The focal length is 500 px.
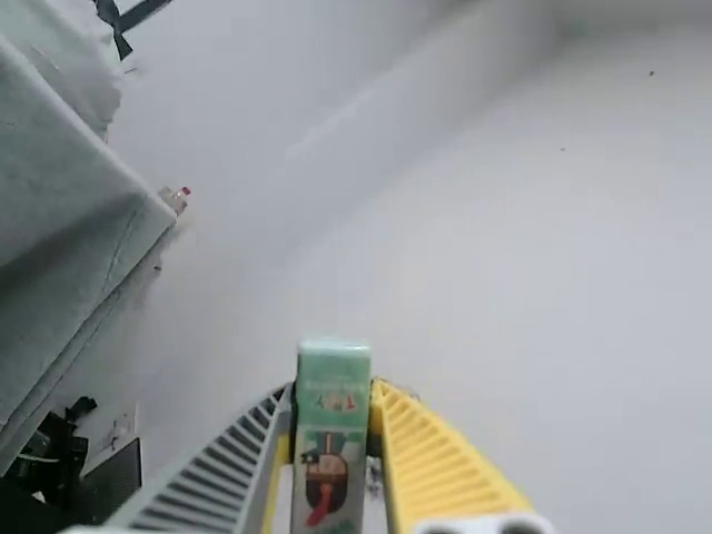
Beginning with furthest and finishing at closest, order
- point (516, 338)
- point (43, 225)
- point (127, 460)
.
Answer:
point (127, 460)
point (516, 338)
point (43, 225)

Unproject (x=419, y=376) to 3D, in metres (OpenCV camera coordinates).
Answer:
(0.144, 0.218, 0.959)

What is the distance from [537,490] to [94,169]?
70.5cm

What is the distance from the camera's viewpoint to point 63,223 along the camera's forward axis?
569 mm

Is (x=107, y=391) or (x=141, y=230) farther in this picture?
(x=107, y=391)

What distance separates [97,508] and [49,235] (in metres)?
0.898

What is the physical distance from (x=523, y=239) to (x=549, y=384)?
0.343 m

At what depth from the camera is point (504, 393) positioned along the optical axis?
84.3 cm

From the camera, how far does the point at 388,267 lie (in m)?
1.216

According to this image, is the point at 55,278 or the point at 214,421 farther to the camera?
the point at 214,421

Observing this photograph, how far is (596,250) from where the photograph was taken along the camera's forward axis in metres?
0.938

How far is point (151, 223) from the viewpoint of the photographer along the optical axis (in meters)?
0.612

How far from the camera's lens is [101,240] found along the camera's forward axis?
1.972ft

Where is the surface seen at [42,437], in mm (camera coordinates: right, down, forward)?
(-850, 497, 1430)

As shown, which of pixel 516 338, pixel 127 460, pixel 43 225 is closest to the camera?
pixel 43 225

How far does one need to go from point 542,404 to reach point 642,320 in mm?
204

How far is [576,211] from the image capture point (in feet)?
3.366

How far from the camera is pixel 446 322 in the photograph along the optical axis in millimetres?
1010

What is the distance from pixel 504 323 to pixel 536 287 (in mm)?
94

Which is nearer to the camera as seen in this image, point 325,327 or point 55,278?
point 55,278

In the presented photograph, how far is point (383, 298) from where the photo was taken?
115.4cm

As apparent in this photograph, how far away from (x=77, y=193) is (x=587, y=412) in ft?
2.426

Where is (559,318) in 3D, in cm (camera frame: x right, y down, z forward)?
(37.3, 9.9, 88.1)
